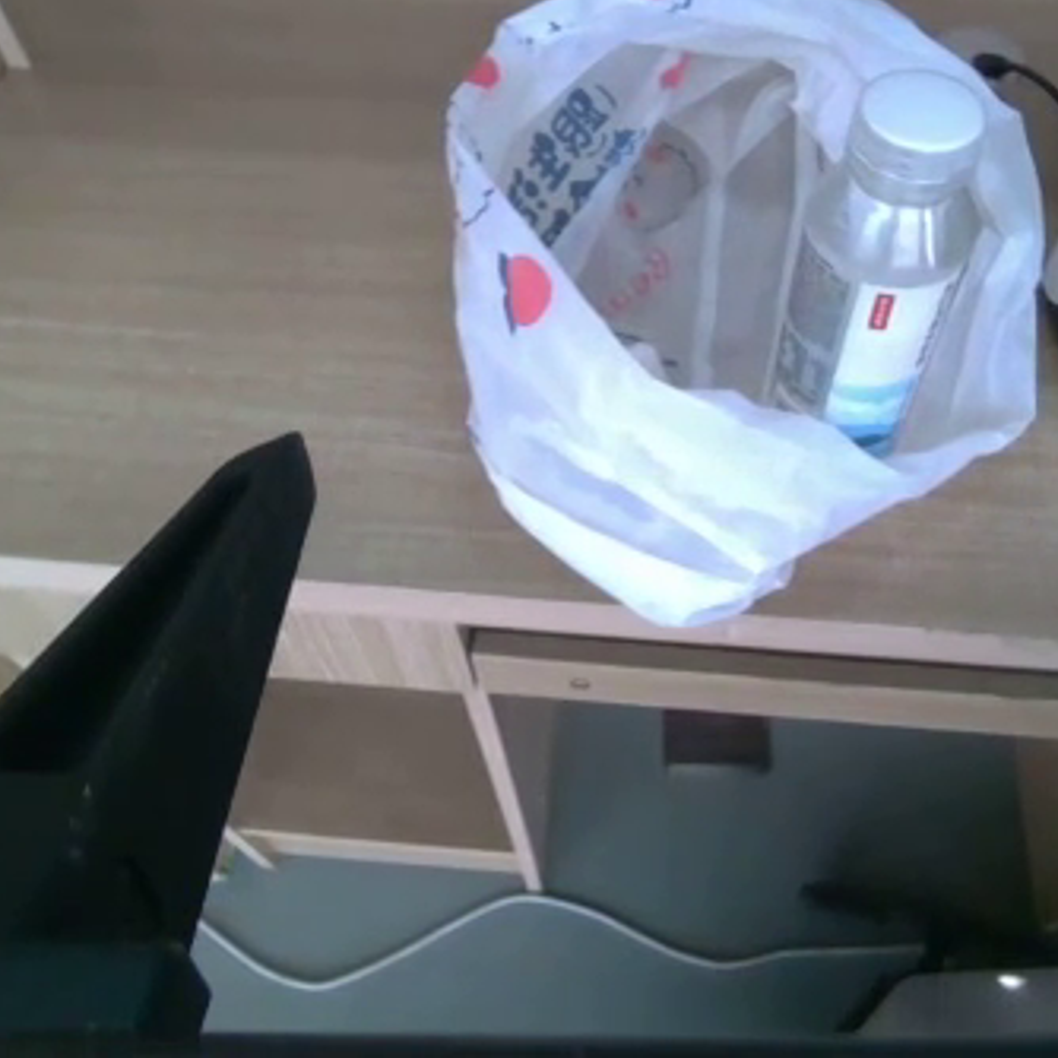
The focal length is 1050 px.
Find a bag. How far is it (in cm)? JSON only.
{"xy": [654, 102], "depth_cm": 54.0}
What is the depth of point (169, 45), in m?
0.636
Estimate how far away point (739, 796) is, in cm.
109.9
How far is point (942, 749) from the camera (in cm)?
113.2
